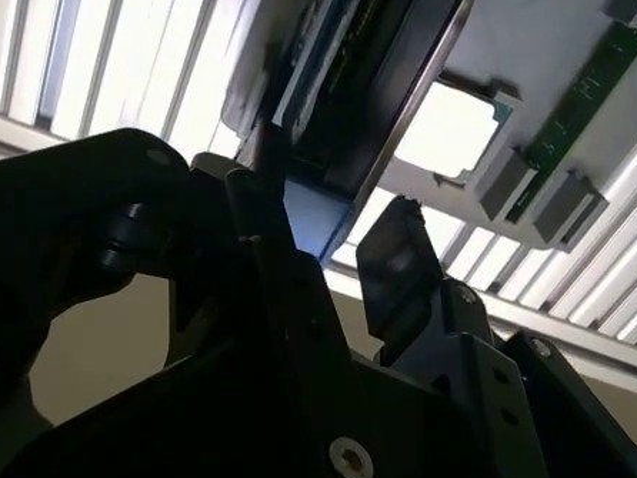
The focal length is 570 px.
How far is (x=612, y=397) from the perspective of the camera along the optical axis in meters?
0.413

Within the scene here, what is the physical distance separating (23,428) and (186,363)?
2.1cm

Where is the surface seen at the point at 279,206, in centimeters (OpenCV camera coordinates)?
(-0.8, -0.7, 11.6)

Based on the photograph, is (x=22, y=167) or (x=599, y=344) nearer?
(x=22, y=167)

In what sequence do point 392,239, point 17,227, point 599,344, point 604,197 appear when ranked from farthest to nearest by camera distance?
1. point 599,344
2. point 604,197
3. point 392,239
4. point 17,227

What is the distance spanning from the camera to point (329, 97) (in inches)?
4.87

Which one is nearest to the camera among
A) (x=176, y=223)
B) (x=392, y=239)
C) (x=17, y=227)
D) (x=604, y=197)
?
(x=17, y=227)

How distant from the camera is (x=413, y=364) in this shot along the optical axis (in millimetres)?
112

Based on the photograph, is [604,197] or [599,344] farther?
[599,344]

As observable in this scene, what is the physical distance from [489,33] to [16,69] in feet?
0.754

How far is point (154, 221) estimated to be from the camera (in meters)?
0.100

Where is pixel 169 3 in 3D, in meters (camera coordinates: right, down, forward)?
(-0.069, -0.109, 0.255)

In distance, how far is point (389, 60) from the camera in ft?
0.386

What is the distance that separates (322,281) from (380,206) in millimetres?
224

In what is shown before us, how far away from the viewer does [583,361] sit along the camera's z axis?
383 millimetres

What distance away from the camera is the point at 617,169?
1.004 ft

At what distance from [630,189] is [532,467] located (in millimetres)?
281

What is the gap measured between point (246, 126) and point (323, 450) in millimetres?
225

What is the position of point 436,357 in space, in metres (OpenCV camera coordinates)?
(0.022, 0.022, 0.105)

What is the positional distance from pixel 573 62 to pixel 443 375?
22.1cm

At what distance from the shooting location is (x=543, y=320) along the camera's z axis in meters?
0.364

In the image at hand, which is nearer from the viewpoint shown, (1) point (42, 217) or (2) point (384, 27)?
(1) point (42, 217)

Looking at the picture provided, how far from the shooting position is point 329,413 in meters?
0.071
